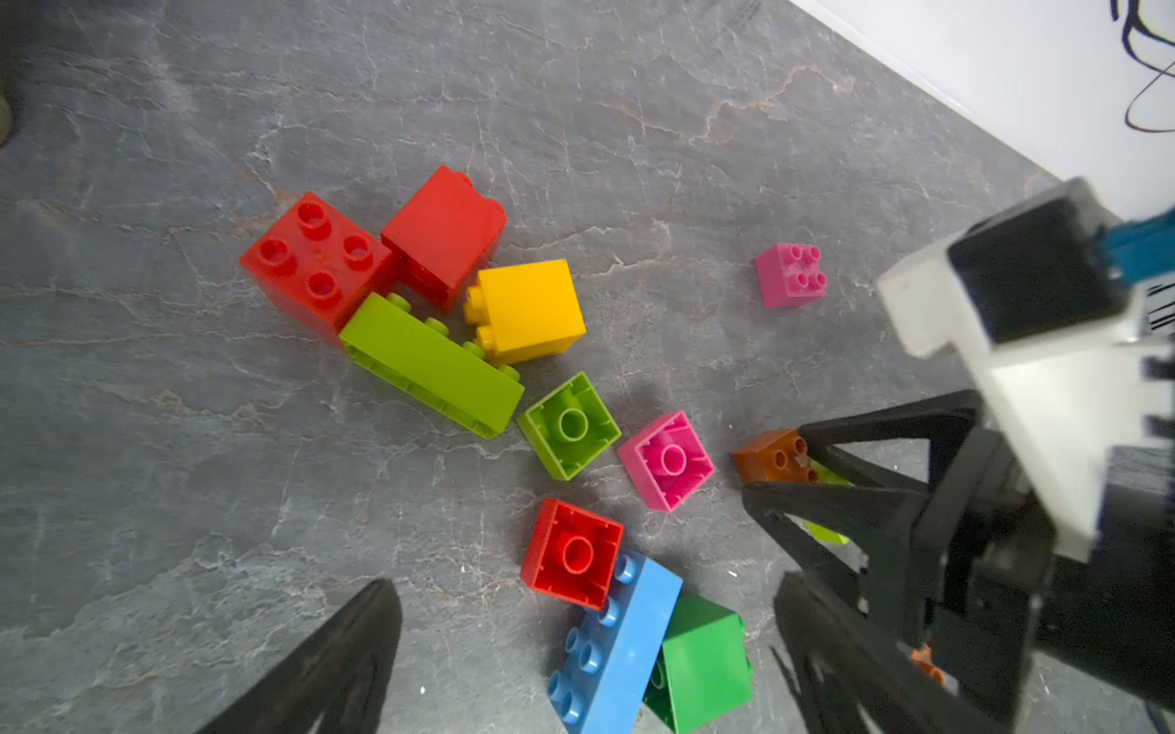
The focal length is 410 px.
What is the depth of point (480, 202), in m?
0.17
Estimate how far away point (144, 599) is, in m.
0.13
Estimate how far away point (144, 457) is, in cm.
13.8
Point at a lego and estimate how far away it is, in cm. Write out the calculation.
Position in the image: (597, 686)
Edge pixels: (570, 632), (654, 661)
Span in pixels = √((654 − 570)² + (661 − 632)²) = 89 px
True span ≈ 3.4 cm
Depth = focal length × true span ÷ span in pixels = 410 × 3.4 ÷ 89 = 15.7 cm
